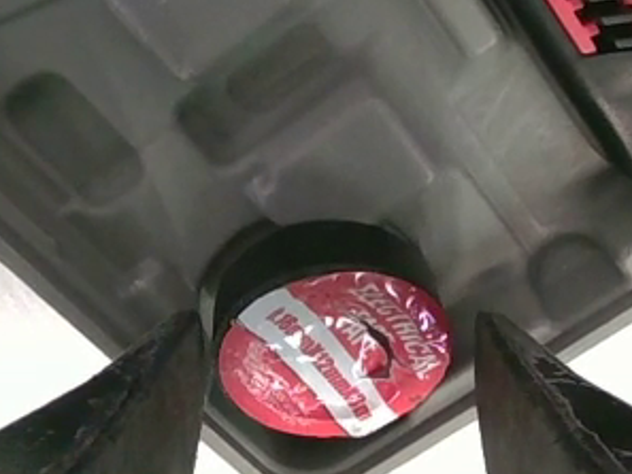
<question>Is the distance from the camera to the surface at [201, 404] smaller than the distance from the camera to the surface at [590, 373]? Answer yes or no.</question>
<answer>yes</answer>
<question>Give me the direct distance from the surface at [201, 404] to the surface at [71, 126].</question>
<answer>0.054 m</answer>
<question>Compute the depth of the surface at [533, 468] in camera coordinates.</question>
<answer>0.105 m</answer>
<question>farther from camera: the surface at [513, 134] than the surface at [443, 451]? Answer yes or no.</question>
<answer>no</answer>
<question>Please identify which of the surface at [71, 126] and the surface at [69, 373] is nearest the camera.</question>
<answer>the surface at [71, 126]</answer>
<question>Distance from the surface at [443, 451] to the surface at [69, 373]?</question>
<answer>0.086 m</answer>
